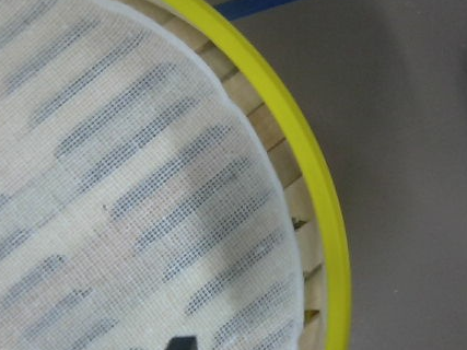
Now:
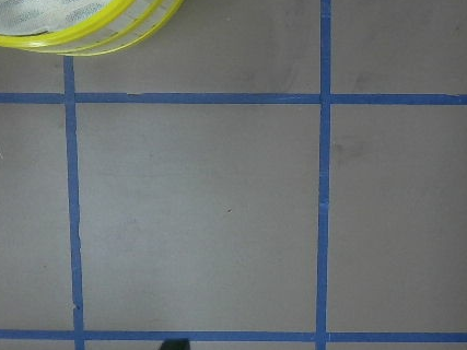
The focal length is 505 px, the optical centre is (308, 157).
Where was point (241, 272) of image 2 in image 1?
out of view
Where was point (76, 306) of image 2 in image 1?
out of view
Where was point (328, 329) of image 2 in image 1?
out of view
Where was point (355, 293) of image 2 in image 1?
out of view
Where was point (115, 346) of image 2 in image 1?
out of view
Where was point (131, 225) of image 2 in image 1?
out of view
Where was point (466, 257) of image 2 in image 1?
out of view
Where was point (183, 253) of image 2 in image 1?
out of view
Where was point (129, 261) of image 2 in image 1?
out of view
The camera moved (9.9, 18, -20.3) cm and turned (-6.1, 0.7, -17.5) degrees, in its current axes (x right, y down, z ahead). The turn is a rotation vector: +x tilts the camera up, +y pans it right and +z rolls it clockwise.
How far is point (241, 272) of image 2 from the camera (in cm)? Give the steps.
In image 1: out of view, so can't triangulate
Estimated depth ~ 50.1 cm
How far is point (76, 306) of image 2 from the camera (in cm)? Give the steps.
In image 1: out of view, so can't triangulate
Estimated depth ~ 50.5 cm
